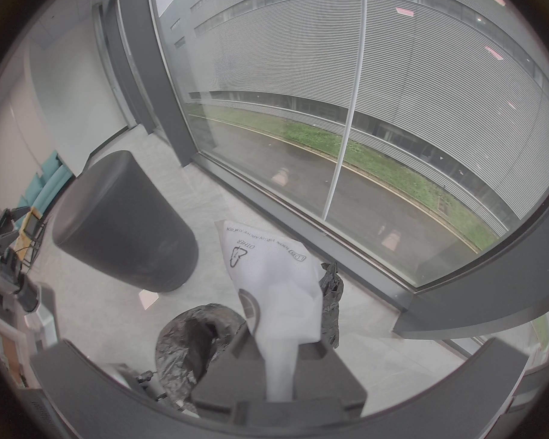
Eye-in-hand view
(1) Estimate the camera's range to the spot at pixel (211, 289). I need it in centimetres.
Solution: 53.2
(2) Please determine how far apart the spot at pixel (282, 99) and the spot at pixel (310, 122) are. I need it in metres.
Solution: 0.098
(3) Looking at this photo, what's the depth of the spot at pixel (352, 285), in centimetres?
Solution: 50.0
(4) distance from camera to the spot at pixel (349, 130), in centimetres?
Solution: 29.2
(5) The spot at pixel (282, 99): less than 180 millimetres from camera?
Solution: No.
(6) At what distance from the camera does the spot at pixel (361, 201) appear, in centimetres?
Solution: 40.2
